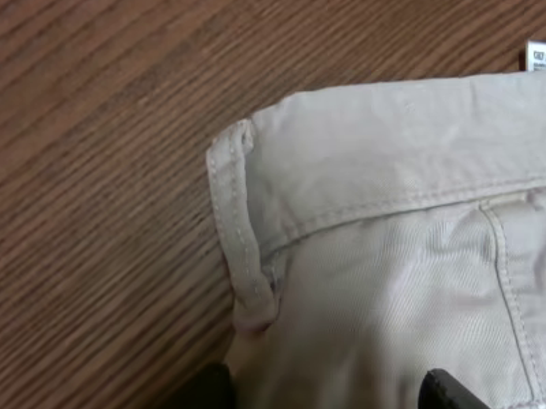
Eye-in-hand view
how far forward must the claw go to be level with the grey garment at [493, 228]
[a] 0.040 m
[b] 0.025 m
[a]
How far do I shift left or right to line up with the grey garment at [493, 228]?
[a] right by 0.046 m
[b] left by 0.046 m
[a]
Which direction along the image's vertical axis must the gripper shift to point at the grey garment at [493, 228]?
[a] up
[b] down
[a]
